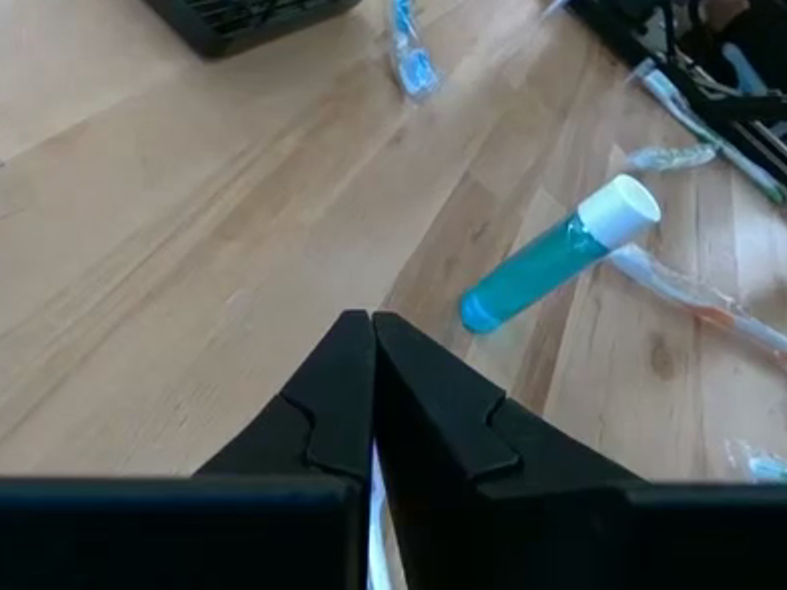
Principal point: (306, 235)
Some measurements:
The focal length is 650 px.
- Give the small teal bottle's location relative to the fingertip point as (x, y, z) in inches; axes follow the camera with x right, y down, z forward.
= (4.2, -1.1, 5.1)
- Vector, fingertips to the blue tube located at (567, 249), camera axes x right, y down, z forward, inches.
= (3.5, -0.5, 5.5)
